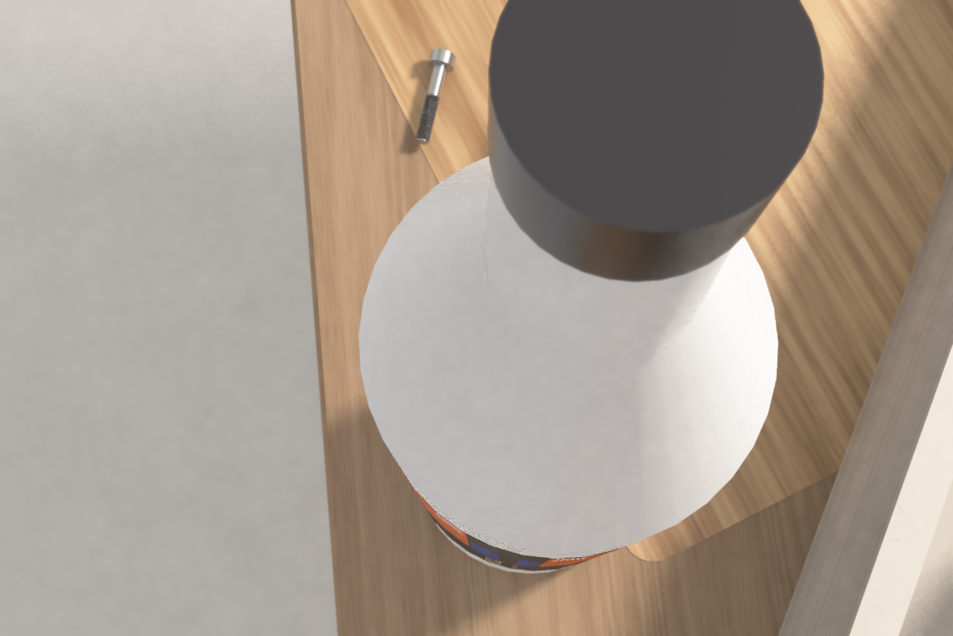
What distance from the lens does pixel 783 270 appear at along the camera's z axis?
1.365 feet

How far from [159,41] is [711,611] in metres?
1.142

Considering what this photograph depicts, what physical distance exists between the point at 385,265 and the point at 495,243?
7.5 cm

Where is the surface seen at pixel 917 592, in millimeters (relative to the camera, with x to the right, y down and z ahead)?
(141, 88, 389)

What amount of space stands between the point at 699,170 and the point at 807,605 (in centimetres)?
29.2

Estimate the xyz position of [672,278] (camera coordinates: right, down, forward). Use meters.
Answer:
(0.020, -0.004, 0.126)

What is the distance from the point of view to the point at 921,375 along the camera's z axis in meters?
0.351

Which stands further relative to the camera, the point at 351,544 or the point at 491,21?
the point at 491,21

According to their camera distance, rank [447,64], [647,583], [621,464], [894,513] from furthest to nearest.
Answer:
[447,64], [647,583], [894,513], [621,464]

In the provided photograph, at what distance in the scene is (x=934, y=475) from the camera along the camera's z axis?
32.6 centimetres

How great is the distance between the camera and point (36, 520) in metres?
1.249

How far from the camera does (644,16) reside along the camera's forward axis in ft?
0.362

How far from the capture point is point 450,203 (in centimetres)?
20.0

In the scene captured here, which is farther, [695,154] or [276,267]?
[276,267]

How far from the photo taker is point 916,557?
1.053 ft

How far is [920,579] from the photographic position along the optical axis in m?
0.390

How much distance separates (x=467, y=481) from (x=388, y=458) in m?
0.203
